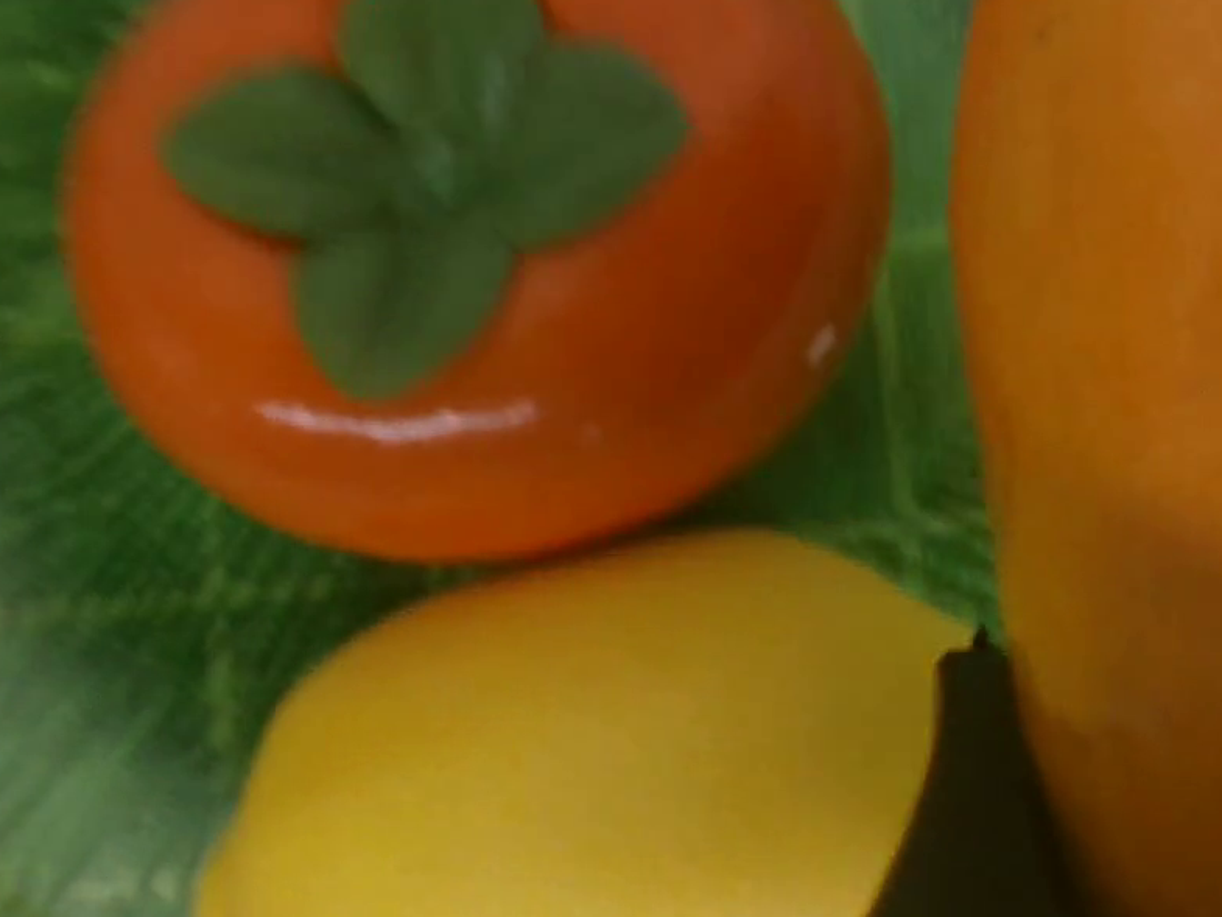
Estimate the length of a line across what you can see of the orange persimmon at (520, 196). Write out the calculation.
Physical size: about 8.8 cm
Endpoints: (67, 252), (888, 151)
Apparent size = sqrt((888 - 67)^2 + (252 - 151)^2) = 827 px
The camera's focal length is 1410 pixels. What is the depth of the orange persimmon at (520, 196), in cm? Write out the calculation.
Distance = focal length * physical size / apparent size = 1410 * 8.8 / 827 = 15.0 cm
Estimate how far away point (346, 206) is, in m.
0.14
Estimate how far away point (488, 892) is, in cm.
13.0
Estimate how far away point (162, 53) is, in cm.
15.1
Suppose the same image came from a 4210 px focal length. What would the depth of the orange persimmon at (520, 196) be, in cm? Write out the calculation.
Distance = focal length * physical size / apparent size = 4210 * 8.8 / 827 = 44.8 cm
